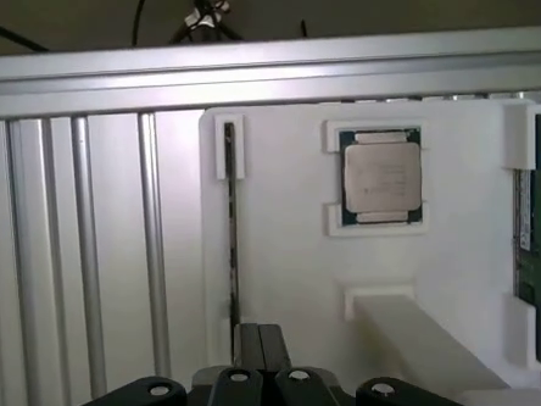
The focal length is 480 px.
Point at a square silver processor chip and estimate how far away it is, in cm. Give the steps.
Location: (383, 172)
Endpoints: (381, 142), (383, 219)
Size in pixels = √((383 - 381)² + (219 - 142)²) = 77 px
True size ≈ 4.2 cm
Depth = focal length × true size / size in pixels = 480 × 4.2 / 77 = 26.2 cm
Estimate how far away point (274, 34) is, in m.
1.122
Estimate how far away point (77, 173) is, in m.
0.285
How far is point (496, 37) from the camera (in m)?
0.281
